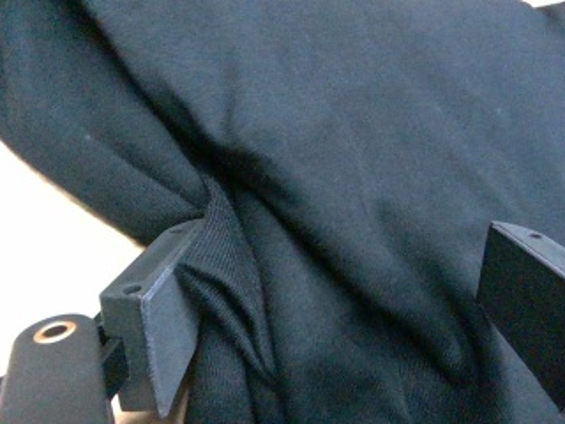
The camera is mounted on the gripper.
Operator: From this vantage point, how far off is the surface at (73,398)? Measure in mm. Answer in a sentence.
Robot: The depth of the surface at (73,398) is 51 mm.
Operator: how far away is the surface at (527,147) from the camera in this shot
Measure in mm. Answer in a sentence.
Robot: Measured from the camera, the surface at (527,147) is 193 mm away.
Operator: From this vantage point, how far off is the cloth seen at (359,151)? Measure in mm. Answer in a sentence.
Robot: Looking through the camera, the cloth seen at (359,151) is about 134 mm away.
